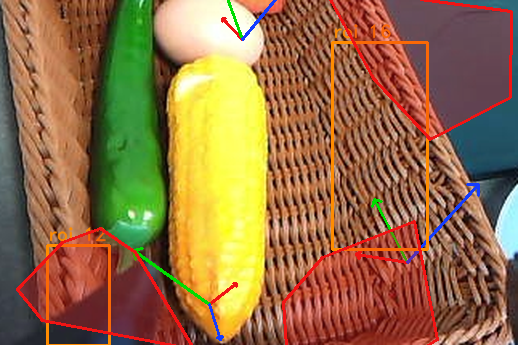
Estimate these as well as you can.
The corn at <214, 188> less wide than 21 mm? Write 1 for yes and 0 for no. 0
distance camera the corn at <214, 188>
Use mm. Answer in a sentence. The distance from the camera to the corn at <214, 188> comes out to 318 mm.
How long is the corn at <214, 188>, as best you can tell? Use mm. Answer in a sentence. The longest visible dimension of the corn at <214, 188> is 136 mm.
